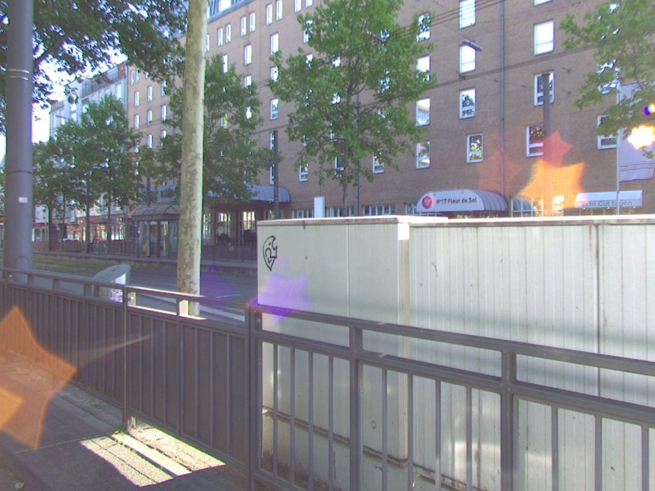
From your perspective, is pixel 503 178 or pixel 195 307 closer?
pixel 195 307

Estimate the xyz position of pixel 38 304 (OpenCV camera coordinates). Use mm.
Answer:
(-2661, 523, 5048)

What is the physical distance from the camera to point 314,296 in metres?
14.2

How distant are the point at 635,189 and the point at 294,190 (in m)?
25.7

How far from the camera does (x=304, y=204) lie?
4294 cm

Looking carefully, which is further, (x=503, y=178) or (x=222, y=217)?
(x=222, y=217)

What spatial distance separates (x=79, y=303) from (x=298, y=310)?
437cm

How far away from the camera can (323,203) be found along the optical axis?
41.2 meters

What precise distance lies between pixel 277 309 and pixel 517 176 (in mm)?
22153

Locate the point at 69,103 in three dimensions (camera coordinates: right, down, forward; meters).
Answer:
(-12.57, -6.73, 26.25)

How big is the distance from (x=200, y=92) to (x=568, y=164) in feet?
89.8

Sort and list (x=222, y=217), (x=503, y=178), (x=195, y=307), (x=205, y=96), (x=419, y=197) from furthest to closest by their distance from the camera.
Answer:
(x=222, y=217) → (x=419, y=197) → (x=503, y=178) → (x=195, y=307) → (x=205, y=96)

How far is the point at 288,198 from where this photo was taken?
44.2m

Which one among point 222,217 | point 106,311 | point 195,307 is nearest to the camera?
point 106,311

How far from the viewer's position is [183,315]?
9.71 meters

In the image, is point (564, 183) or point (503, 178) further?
point (503, 178)

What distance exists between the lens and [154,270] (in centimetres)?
2765

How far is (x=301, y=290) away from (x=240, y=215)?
1377 inches

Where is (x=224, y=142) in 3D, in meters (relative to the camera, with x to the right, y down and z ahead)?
(-5.50, -5.37, 28.52)

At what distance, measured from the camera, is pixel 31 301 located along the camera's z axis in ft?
17.1

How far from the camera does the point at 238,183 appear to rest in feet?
99.0

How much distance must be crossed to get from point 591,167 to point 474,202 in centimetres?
615

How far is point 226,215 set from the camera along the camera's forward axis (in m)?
51.4
